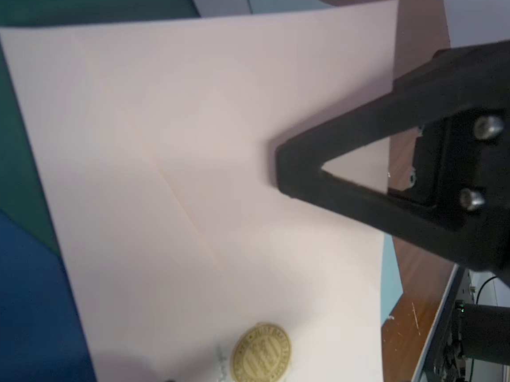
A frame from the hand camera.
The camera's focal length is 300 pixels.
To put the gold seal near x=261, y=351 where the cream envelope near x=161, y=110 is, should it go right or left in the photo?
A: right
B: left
B: left
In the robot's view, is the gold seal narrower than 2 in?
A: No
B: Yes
B: Yes
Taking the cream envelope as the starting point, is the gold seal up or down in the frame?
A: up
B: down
B: down
